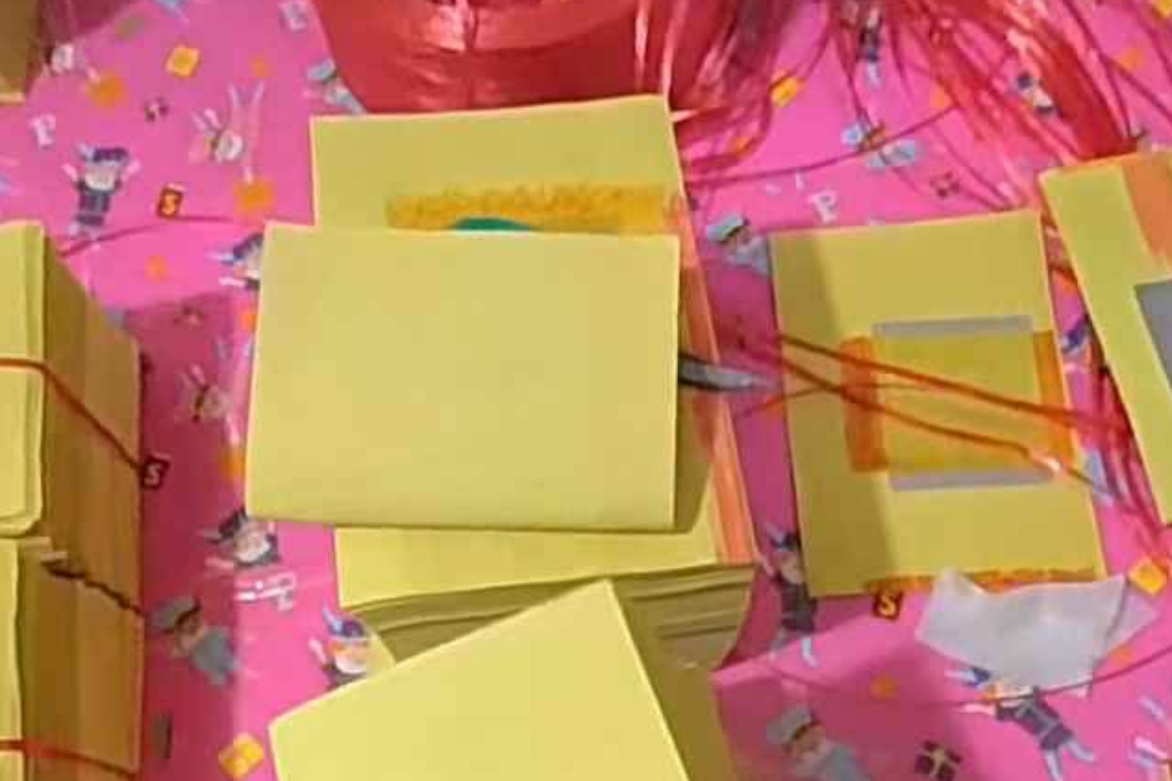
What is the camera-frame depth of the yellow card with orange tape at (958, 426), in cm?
69.6
